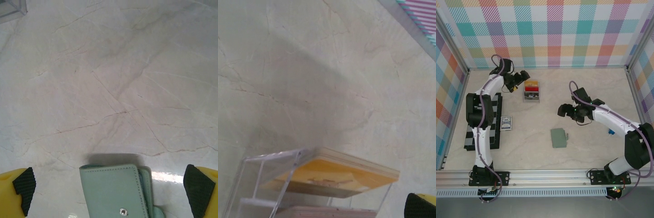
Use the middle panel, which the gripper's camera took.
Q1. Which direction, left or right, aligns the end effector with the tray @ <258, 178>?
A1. Left.

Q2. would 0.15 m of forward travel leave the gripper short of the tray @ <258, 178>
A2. Nope.

